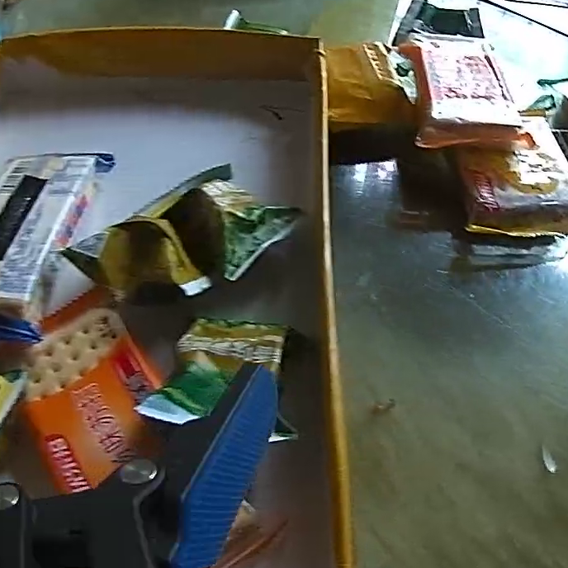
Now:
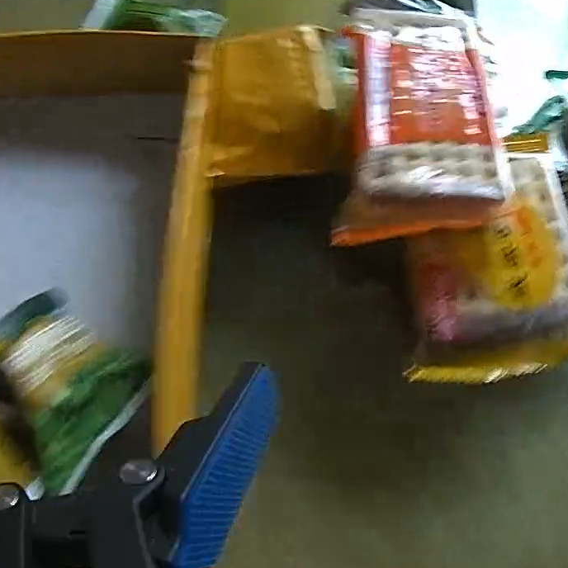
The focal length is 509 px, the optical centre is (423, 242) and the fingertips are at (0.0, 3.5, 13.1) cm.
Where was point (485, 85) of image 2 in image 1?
[502, 73]
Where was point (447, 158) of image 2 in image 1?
[483, 106]
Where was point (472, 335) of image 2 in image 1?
[506, 207]
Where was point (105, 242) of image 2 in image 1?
[245, 161]
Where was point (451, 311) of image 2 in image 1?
[490, 192]
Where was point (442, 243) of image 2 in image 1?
[480, 158]
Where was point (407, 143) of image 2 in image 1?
[457, 98]
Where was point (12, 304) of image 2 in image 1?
[187, 177]
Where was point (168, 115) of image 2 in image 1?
[286, 92]
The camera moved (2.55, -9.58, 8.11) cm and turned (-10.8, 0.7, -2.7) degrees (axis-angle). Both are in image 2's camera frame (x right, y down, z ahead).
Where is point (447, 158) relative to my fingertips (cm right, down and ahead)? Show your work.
In image 1: (483, 106)
Lens distortion: small
Without the rotation = (483, 106) rotated by (10.8, -0.7, 2.7) degrees = (490, 0)
Shift in y = 0 − 158 = -158 px
Pixels from centre = 0 − 242 = -242 px
Depth = (focal length × move down − pixels from centre × move ahead) ÷ shift = (509 × (-9.58) − (-242) × 8.11) ÷ (-158) = (-4876.22 − (-1962.62)) ÷ (-158) = -2913.6 ÷ (-158) = 18.4 cm
Right of the camera = (x − centre x) × depth ÷ focal length = (447 − 423) × 18.4 ÷ 509 = 0.9 cm
Down from the camera = (y − centre y) × depth ÷ focal length = (158 − 242) × 18.4 ÷ 509 = -3.0 cm
From the fingertips = (right, down, depth) − fingertips = (0.9, -3.0, 18.4) − (0.0, 3.5, 13.1) = (0.9, -6.5, 5.3) cm
If I closed now, would that point be between the fingertips? no
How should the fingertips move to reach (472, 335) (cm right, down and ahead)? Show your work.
In image 1: (506, 207)
Lens distortion: small
Without the rotation = (506, 207) rotated by (10.8, -0.7, 2.7) degrees = (506, 112)
Shift in y = 112 − 335 = -223 px
Pixels from centre = 112 − 242 = -130 px
Depth = (focal length × move down − pixels from centre × move ahead) ÷ shift = (509 × (-9.58) − (-130) × 8.11) ÷ (-223) = (-4876.22 − (-1054.3)) ÷ (-223) = -3821.92 ÷ (-223) = 17.1 cm
Right of the camera = (x − centre x) × depth ÷ focal length = (472 − 423) × 17.1 ÷ 509 = 1.6 cm
Down from the camera = (y − centre y) × depth ÷ focal length = (335 − 242) × 17.1 ÷ 509 = 3.1 cm
From the fingertips = (right, down, depth) − fingertips = (1.6, 3.1, 17.1) − (0.0, 3.5, 13.1) = (1.6, -0.4, 4.0) cm
If I closed now, would that point be between the fingertips? no
